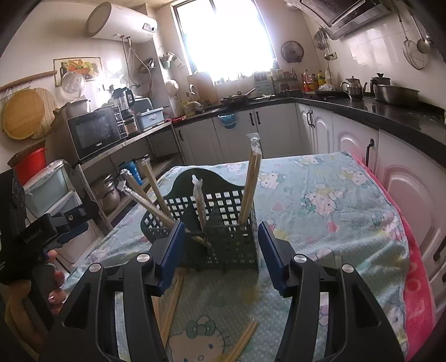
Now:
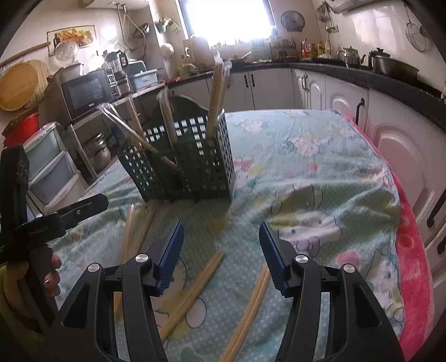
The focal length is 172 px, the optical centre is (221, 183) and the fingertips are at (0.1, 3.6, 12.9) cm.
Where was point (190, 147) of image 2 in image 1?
[222, 231]
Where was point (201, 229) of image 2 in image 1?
[234, 300]
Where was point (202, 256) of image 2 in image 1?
[238, 326]
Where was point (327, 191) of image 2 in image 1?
[347, 255]
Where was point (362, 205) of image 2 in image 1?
[376, 265]
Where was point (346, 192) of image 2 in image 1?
[363, 253]
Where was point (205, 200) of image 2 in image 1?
[234, 271]
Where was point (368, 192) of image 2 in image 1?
[382, 251]
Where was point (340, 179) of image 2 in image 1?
[357, 238]
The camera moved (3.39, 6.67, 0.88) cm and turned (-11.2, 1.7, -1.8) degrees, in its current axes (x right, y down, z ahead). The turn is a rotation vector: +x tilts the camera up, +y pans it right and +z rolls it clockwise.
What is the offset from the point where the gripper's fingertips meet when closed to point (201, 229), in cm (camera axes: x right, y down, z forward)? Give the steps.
Same point in image 1: (234, 300)
Lens distortion: too large to triangulate
Estimated depth ≈ 23.0 cm
Right of the camera ≈ -2.7 cm
Down from the camera ≈ 6.3 cm
From the fingertips = (right, down, depth) − fingertips = (-2.7, 6.3, 23.0) − (0.1, 3.6, 12.9) = (-2.8, 2.7, 10.1) cm
Between the fingers? no
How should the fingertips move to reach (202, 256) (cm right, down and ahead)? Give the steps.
Same point in image 1: (238, 326)
Lens distortion: too large to triangulate
Estimated depth ≈ 19.6 cm
Right of the camera ≈ -2.3 cm
Down from the camera ≈ 9.0 cm
From the fingertips = (right, down, depth) − fingertips = (-2.3, 9.0, 19.6) − (0.1, 3.6, 12.9) = (-2.4, 5.4, 6.7) cm
Between the fingers? no
